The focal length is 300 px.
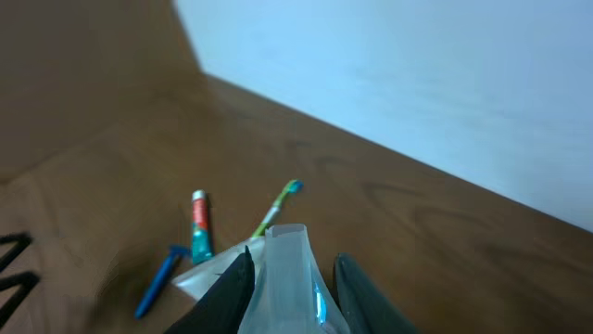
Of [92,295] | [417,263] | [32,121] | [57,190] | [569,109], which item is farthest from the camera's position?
[32,121]

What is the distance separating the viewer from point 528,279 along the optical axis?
0.375 m

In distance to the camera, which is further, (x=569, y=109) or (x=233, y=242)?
(x=233, y=242)

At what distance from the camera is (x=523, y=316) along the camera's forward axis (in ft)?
1.143

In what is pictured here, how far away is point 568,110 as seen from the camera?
0.327m

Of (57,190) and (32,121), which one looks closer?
(57,190)

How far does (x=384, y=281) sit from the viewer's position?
0.407 metres

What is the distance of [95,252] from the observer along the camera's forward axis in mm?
537

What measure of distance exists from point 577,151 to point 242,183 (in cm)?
49.9

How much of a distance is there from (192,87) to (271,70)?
13.58 inches

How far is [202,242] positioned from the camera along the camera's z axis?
49.1 cm

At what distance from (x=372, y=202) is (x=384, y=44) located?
0.247 meters

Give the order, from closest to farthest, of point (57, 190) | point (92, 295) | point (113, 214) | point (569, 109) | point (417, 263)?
1. point (569, 109)
2. point (417, 263)
3. point (92, 295)
4. point (113, 214)
5. point (57, 190)

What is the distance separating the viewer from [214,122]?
764mm

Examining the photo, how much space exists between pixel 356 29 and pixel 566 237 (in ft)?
1.356

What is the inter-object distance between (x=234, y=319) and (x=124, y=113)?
97.0 cm

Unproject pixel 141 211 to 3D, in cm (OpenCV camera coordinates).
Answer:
(-30.0, 9.0, 58.9)

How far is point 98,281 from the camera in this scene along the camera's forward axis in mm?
492

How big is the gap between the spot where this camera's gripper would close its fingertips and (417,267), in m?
0.376

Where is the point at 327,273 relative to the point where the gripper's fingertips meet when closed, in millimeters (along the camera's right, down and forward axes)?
(49, 119, 335)

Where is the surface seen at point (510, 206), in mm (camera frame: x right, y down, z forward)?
(325, 62, 448)

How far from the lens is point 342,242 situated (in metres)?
0.461

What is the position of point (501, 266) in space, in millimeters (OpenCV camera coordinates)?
(274, 133, 391)

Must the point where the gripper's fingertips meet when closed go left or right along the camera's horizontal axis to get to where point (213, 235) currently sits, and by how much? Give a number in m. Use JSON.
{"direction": "left", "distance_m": 0.137}

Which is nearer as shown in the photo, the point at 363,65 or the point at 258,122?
the point at 363,65

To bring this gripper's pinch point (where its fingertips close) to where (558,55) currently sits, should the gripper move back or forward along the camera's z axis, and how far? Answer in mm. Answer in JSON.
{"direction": "forward", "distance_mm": 210}

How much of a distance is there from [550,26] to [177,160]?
25.98 inches
